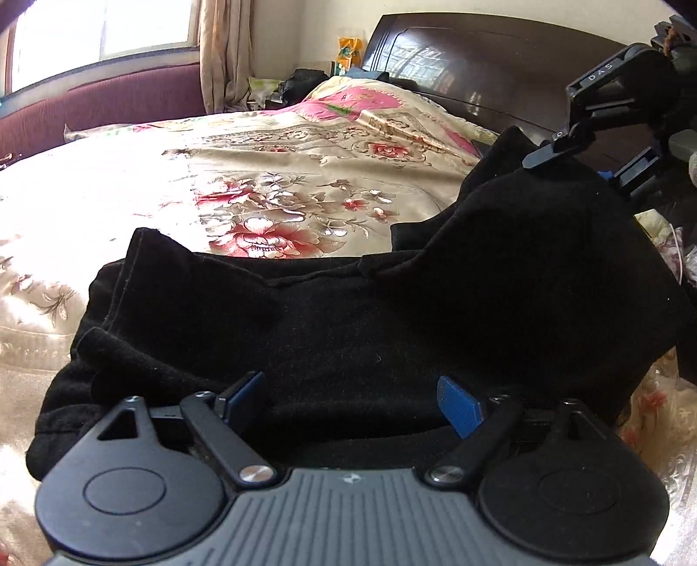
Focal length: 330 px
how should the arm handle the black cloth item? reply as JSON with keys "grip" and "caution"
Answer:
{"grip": "pinch an edge or fold gently between the fingertips", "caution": "it's limp, so move slowly and avoid snagging or dragging the bed cover"}
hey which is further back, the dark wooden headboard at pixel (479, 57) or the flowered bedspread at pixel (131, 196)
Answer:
dark wooden headboard
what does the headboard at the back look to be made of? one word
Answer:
Wood
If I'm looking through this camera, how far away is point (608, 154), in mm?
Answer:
645
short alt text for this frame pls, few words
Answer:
Grippers holding black garment over a bed
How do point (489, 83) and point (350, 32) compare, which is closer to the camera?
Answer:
point (489, 83)
